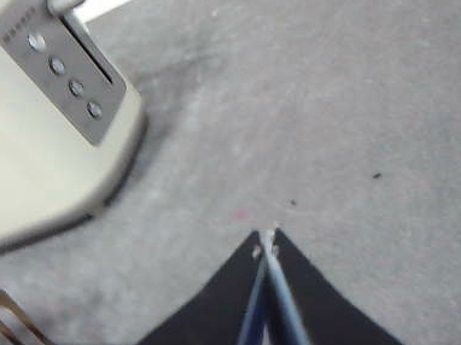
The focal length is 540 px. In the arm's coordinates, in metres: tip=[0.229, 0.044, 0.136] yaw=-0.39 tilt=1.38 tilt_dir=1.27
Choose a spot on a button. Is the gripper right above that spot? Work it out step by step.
Button: at (38, 41)
Going straight down, the gripper lands: below the picture
Error right in the picture ≈ -0.165 m
Error up in the picture ≈ 0.263 m
Picture right, in the arm's axes = (cos(yaw), sin(yaw)) = (cos(-0.39), sin(-0.39)) = (0.925, -0.380)
Picture up, in the arm's axes = (-sin(yaw), cos(yaw)) = (0.380, 0.925)
Move = error right · picture right + error up · picture up = -0.165 · (0.925, -0.380) + 0.263 · (0.380, 0.925) = (-0.053, 0.306) m
Target = tip + move = (0.229, 0.044) + (-0.053, 0.306) = (0.176, 0.350) m
Length of the move = √((-0.053)² + 0.306²) = 0.311 m
Lined up (within 0.02 m)? 0.311 ≥ 0.02, so no
